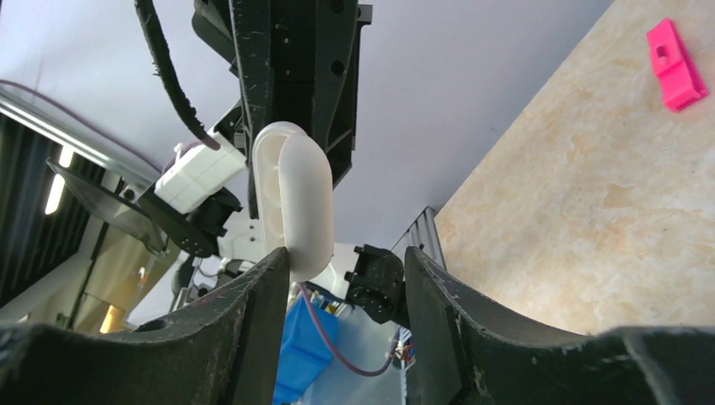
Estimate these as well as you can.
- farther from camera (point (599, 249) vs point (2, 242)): point (2, 242)
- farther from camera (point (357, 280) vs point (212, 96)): point (212, 96)
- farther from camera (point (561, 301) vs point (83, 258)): point (83, 258)
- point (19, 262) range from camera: 346.3 cm
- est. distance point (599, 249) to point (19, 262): 469.8 cm
